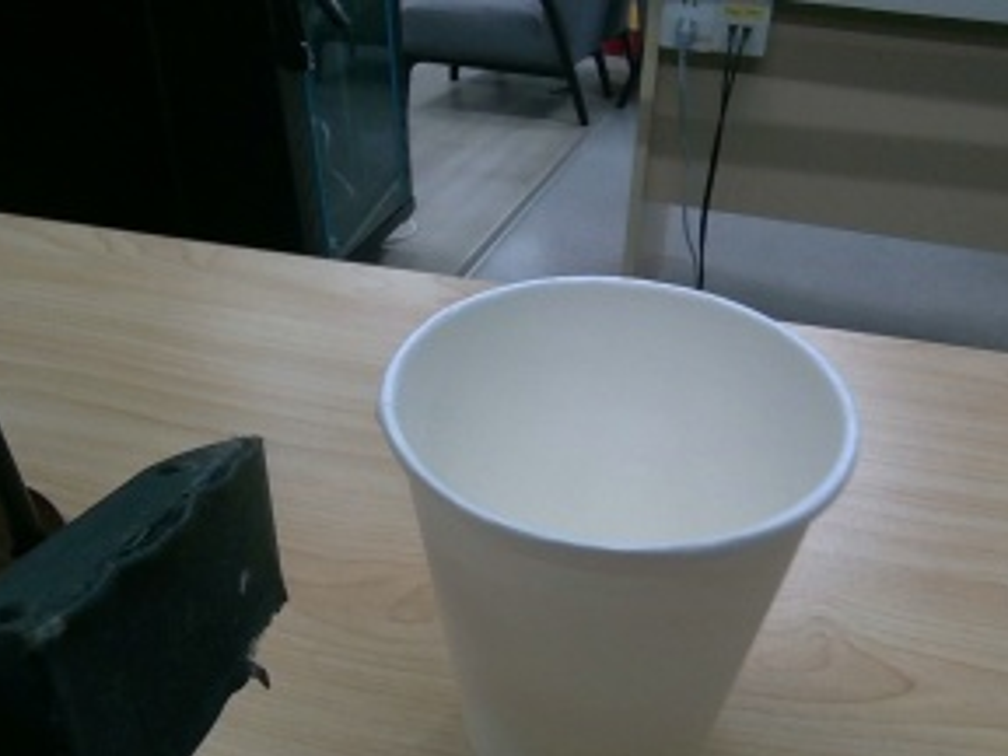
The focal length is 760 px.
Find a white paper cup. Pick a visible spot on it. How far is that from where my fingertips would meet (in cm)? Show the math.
Where the fingertips would meet: at (645, 477), depth ≈ 11.2 cm
White paper cup: at (621, 425), depth ≈ 16.1 cm
Forward = object depth - fingertip depth = 16.1 - 11.2 = 4.9 cm
Right of the fingertips ≈ -0.1 cm
Down from the fingertips ≈ -0.8 cm
Straight-line distance = √(forward² + right² + down²) = √(4.9² + (-0.1)² + (-0.8)²) = 5.0 cm
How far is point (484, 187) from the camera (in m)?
2.36
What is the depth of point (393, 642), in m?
0.19
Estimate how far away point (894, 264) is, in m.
2.06
